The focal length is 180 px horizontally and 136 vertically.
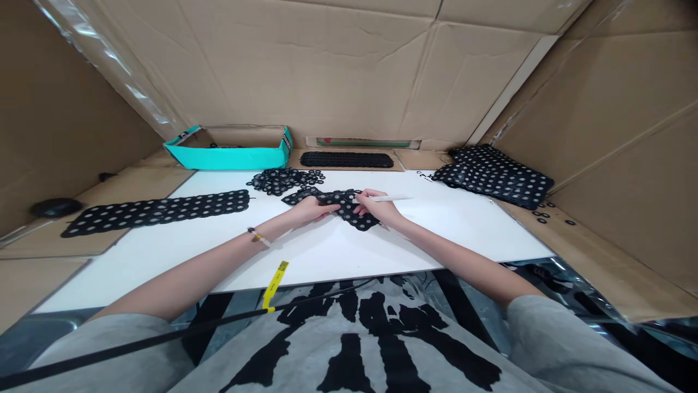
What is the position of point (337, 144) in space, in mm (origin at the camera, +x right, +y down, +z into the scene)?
(-74, -282, 752)

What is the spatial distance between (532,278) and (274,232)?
1491mm

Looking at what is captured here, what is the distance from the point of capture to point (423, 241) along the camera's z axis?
1.055 ft

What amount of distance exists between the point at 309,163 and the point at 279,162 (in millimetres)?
97

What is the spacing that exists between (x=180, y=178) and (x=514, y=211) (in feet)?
3.000

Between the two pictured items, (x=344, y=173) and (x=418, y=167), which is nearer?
(x=344, y=173)

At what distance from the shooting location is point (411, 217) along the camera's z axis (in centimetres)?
45.2

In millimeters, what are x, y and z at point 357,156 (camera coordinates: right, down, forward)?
(8, -184, 638)

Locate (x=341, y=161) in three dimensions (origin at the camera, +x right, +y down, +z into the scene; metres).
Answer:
(-0.048, -0.150, 0.604)

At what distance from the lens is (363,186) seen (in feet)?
1.740

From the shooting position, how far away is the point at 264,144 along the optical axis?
2.041 ft

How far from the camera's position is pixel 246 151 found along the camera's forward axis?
0.479 meters

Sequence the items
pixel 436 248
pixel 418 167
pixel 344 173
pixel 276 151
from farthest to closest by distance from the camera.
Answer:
pixel 418 167 > pixel 344 173 > pixel 276 151 > pixel 436 248

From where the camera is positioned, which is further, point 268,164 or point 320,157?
point 320,157

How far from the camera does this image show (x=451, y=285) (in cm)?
40.6

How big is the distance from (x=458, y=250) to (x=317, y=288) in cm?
27.8

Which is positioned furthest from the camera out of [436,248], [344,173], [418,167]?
[418,167]

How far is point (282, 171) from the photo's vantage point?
52.5 cm

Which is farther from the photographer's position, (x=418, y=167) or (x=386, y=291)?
(x=418, y=167)

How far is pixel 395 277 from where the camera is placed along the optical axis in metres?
0.381

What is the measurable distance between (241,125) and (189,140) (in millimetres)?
170

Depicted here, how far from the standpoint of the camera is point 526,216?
46.3 centimetres

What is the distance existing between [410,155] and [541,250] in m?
0.535
